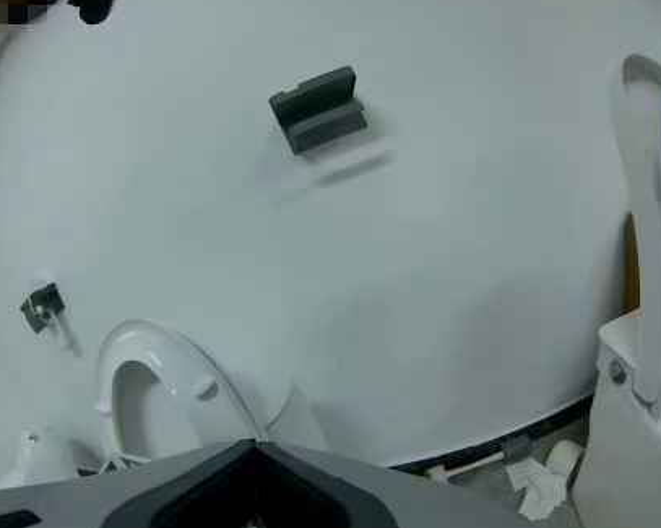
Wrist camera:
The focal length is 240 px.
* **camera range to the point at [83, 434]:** 63.3 cm
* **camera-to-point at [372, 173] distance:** 54.3 cm
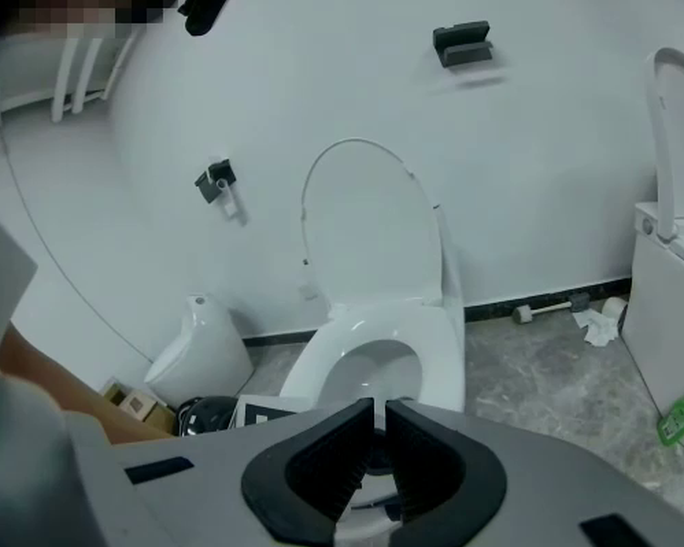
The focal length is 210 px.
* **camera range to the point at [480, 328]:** 75.1 cm
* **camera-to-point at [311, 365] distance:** 43.2 cm
